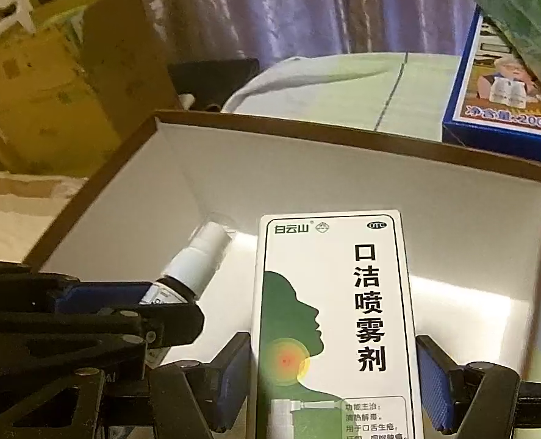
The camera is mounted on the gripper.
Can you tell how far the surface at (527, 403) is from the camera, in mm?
76 millimetres from the camera.
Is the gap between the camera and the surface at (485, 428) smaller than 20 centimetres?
Yes.
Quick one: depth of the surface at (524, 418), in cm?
It's about 7.6 centimetres away.
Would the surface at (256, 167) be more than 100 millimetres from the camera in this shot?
Yes.
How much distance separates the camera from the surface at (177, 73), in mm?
The surface at (177, 73) sits about 1544 millimetres away.
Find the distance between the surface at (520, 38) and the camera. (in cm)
Estimated at 26.9 centimetres.
